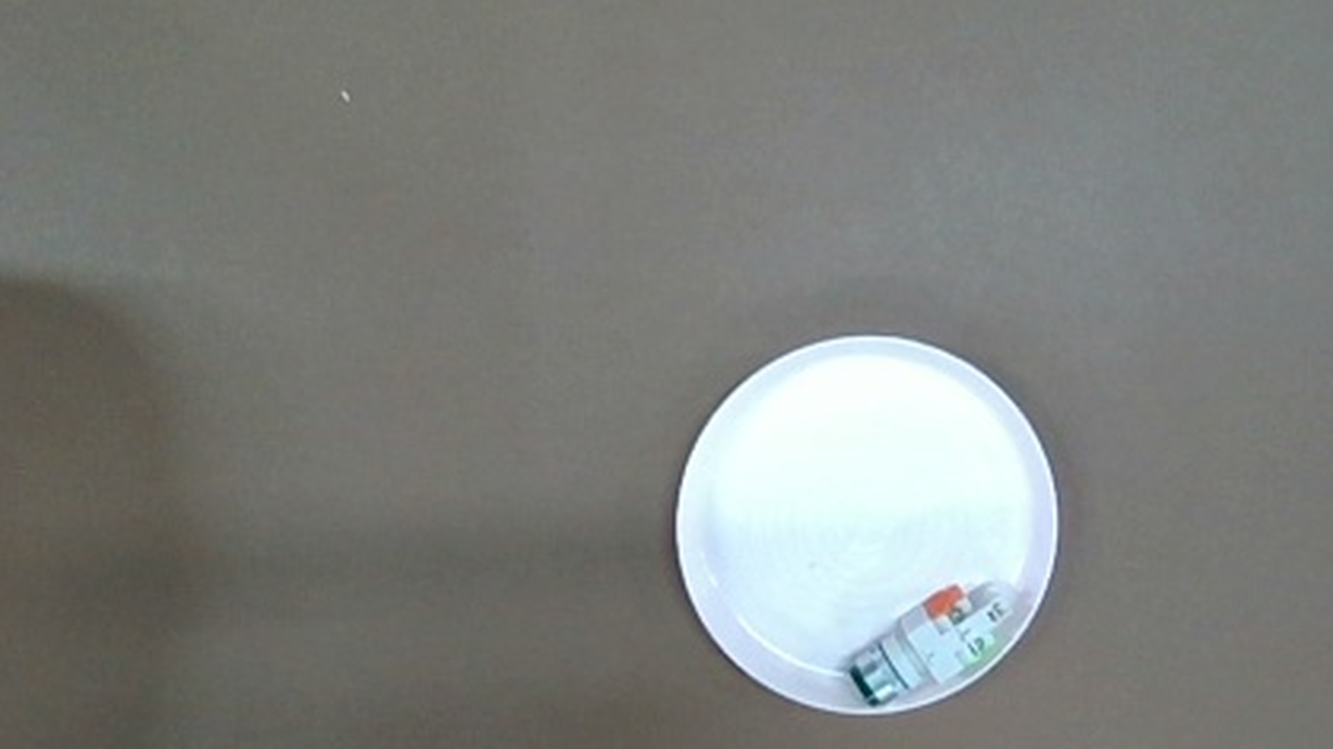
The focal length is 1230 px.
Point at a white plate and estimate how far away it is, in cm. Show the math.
Pixel: (868, 474)
Opposite edges: (677, 525), (1055, 525)
Size in pixels = 1055 - 677 = 378 px
Real size: about 18.5 cm
Depth = focal length * real size / size in pixels = 1230 * 18.5 / 378 = 60.2 cm
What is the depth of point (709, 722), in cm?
63.1
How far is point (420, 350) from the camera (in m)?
0.599
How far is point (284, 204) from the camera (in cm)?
58.7
